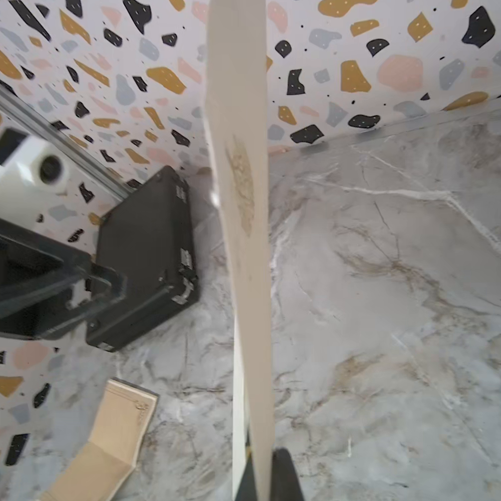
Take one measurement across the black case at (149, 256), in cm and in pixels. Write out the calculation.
True span ≈ 30.2 cm
Edges: (140, 335), (159, 171)
Span in the image = √((159 - 140)² + (335 - 171)²) = 165 px
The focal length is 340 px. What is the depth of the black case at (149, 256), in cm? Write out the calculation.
Distance = focal length · true span / span in the image = 340 · 30.2 / 165 = 62.2 cm
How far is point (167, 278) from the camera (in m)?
0.515
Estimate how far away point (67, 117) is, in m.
0.685
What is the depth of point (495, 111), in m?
0.417
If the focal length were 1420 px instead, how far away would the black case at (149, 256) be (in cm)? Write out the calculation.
Distance = focal length · true span / span in the image = 1420 · 30.2 / 165 = 259.9 cm
